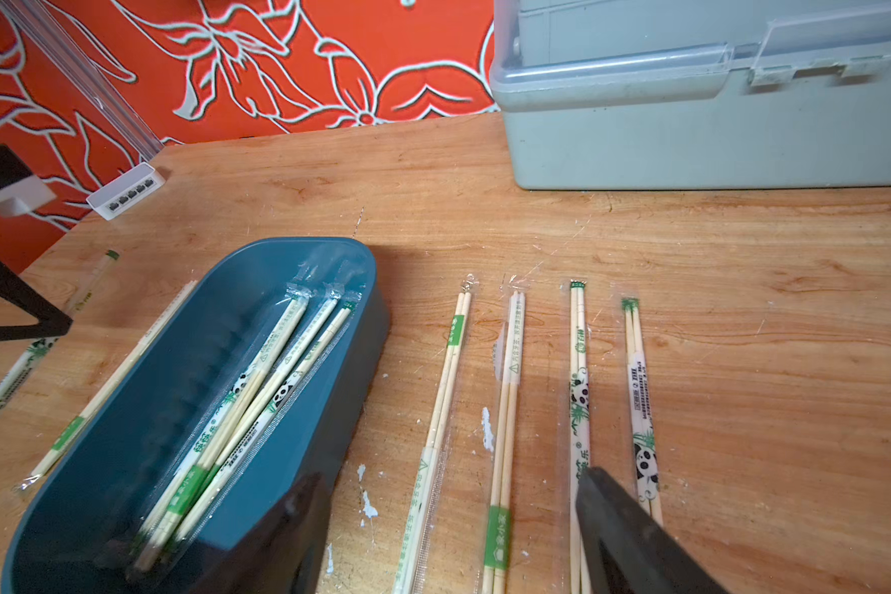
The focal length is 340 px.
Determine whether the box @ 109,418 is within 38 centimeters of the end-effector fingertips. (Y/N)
Y
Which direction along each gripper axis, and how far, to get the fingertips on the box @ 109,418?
left by 23.6 centimeters, then down by 8.6 centimeters, then forward by 10.7 centimeters
